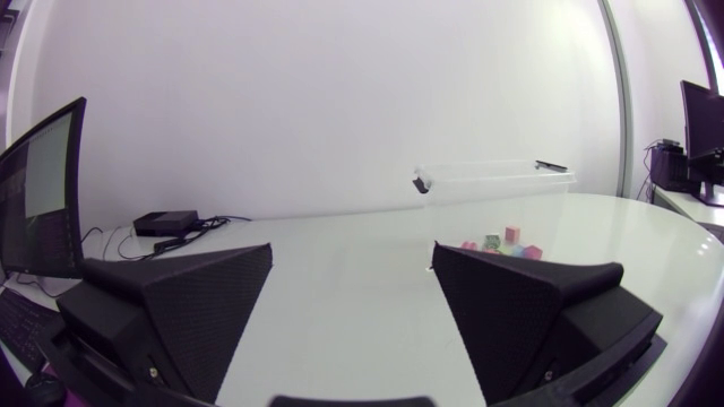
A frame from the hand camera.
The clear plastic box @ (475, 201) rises 7.0 inches from the tabletop.
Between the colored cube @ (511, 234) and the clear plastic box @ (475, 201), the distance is 3.8 inches.
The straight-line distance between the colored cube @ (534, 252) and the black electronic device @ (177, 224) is 35.8 inches.
